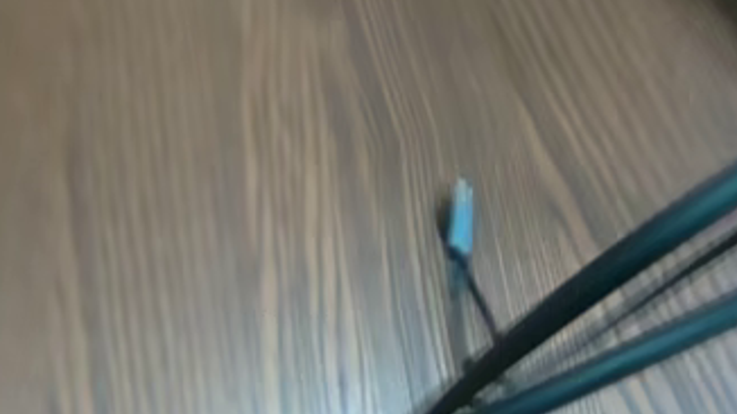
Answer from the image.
Seen from the camera, the spot at (568, 30) lies at a depth of 447 mm.
The segment joining the spot at (568, 30) and the spot at (616, 326) has a length of 184 mm.
The camera sees the spot at (482, 207) at a depth of 402 mm.
Along the camera's viewing axis, the spot at (451, 295) is 383 mm out.
The spot at (290, 381) lies at a distance from the spot at (451, 295) of about 93 mm.
Between the spot at (735, 55) and the spot at (616, 326), the one that comes first in depth is the spot at (616, 326).
